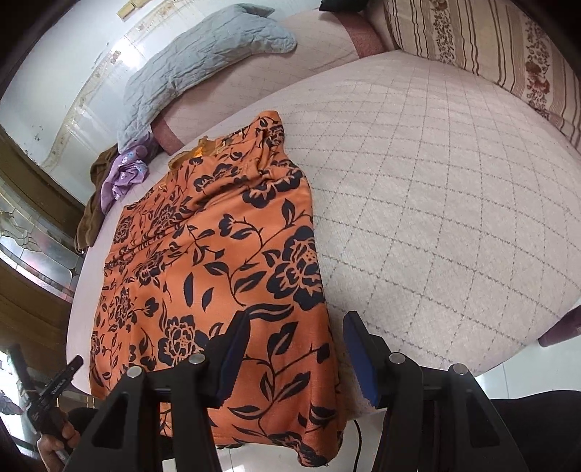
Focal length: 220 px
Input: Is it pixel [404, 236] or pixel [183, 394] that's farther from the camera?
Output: Pixel [404, 236]
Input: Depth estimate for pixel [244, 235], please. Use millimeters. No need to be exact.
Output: 222mm
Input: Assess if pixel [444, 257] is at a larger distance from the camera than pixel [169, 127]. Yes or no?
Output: No
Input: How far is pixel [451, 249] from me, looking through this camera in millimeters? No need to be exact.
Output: 136mm
